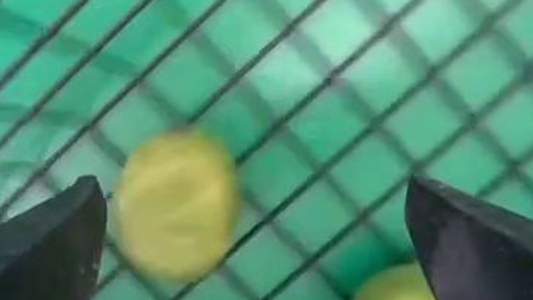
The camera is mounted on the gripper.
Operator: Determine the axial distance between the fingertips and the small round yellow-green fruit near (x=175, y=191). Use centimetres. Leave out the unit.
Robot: 4.3
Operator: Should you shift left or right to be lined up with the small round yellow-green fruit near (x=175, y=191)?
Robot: left
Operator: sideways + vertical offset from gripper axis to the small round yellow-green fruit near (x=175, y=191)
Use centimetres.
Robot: left: 2.3 and down: 2.3
